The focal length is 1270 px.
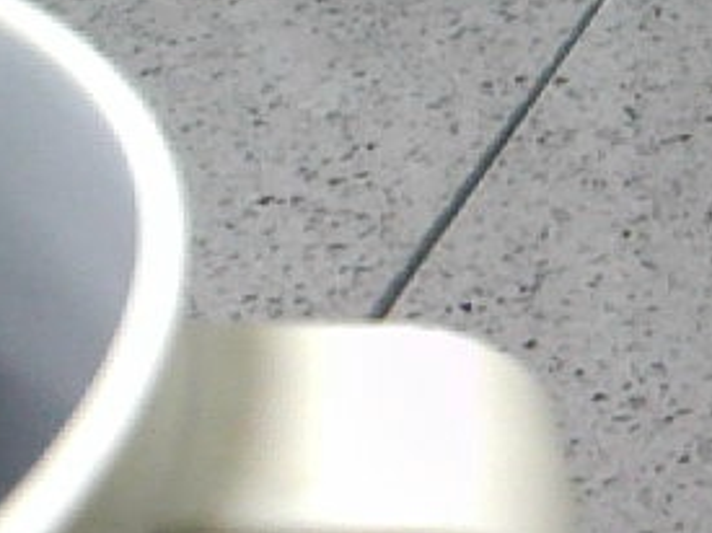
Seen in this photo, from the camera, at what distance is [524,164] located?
230 mm

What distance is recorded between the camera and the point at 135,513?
74 millimetres

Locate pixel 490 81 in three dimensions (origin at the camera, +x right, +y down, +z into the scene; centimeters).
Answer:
(2.6, -3.6, 25.0)

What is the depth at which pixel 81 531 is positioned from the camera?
0.067m

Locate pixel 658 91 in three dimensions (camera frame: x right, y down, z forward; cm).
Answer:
(5.7, -3.3, 24.1)

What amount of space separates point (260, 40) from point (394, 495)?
200 millimetres

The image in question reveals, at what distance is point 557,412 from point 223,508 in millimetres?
115

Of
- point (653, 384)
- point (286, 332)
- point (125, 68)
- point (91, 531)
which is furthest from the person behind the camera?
point (125, 68)

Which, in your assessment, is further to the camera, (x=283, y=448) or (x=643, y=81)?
(x=643, y=81)

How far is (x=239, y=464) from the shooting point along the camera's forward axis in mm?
82

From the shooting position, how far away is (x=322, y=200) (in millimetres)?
229

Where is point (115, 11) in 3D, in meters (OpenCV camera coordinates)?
(-0.051, -0.054, 0.284)

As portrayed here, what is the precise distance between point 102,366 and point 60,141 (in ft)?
0.072

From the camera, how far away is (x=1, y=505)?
12.7cm

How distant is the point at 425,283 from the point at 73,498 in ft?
0.480

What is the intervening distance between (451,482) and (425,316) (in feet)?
0.405

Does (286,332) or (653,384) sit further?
(653,384)

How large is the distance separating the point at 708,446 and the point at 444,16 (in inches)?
4.82

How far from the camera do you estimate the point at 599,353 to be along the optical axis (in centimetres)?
19.4

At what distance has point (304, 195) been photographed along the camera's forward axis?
0.231 metres

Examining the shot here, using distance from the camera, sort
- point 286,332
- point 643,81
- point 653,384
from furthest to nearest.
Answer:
1. point 643,81
2. point 653,384
3. point 286,332

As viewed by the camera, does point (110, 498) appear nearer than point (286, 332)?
Yes

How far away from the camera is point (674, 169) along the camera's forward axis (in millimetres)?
224
